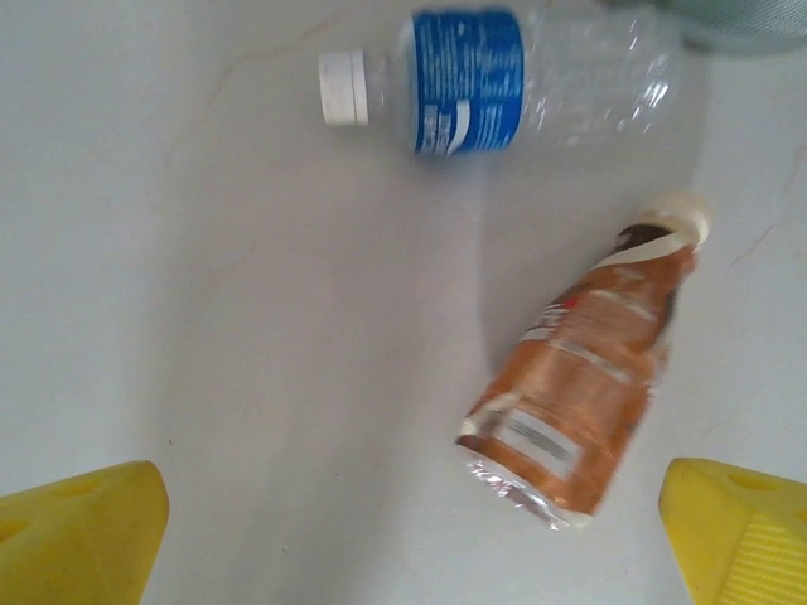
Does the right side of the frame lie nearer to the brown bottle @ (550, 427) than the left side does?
yes
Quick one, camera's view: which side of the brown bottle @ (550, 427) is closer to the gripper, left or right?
left
